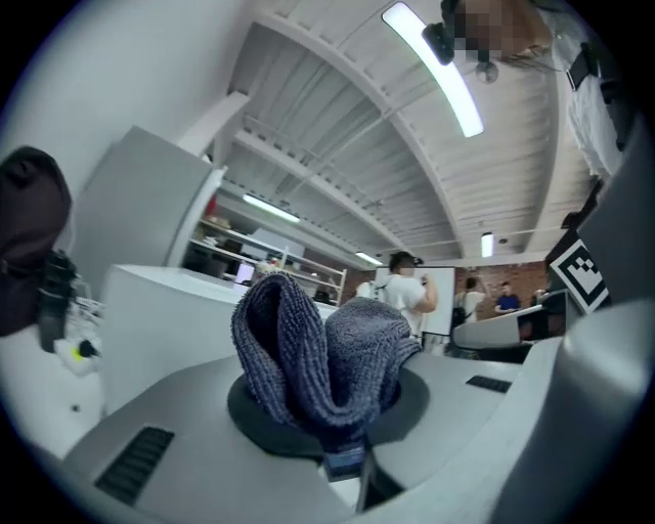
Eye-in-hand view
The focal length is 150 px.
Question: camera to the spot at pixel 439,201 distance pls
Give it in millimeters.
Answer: 2250 millimeters.

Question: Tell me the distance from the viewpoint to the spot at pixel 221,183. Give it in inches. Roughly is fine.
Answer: 109 inches.

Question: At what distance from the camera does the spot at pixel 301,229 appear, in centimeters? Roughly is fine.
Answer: 428 centimeters.

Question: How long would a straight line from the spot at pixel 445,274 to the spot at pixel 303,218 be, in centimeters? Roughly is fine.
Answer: 343 centimeters.

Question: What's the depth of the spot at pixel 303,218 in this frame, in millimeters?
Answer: 4039 millimeters.

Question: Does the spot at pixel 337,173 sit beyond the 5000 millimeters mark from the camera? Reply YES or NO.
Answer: NO.

